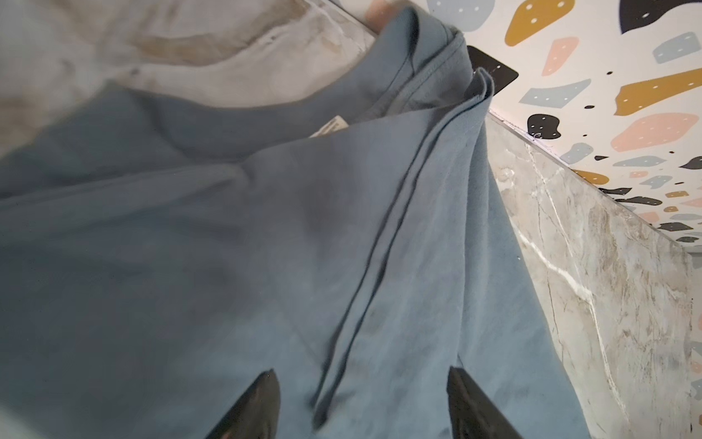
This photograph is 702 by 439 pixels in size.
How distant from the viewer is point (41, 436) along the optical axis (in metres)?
0.094

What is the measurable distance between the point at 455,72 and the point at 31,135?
21.3cm

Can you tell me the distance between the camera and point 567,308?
0.853ft

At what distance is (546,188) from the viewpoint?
0.844ft

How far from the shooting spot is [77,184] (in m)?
0.101

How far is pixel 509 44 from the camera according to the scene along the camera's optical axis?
191 millimetres

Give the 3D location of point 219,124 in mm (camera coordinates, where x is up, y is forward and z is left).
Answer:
(38, 124, 56)

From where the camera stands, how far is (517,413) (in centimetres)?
20.5

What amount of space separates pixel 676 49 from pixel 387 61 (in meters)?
0.188

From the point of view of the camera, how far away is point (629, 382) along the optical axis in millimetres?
326

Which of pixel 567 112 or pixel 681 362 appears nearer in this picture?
pixel 567 112

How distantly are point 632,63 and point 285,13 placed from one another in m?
0.234

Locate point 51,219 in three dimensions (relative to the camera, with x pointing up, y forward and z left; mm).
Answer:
(0, 99, 99)

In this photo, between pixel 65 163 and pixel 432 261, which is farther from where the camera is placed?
pixel 432 261

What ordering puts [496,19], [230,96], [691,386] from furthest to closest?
[691,386] → [496,19] → [230,96]

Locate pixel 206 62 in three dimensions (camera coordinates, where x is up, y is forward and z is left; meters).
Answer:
(0.062, 0.123, 0.060)

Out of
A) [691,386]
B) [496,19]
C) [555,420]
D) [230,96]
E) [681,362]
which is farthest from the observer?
[691,386]

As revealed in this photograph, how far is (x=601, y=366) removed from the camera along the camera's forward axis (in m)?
0.290

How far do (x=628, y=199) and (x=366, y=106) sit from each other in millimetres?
456

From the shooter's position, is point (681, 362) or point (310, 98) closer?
point (310, 98)

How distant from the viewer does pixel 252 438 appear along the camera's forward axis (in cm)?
7.3

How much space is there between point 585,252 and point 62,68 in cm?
40.3

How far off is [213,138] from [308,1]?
0.280 feet
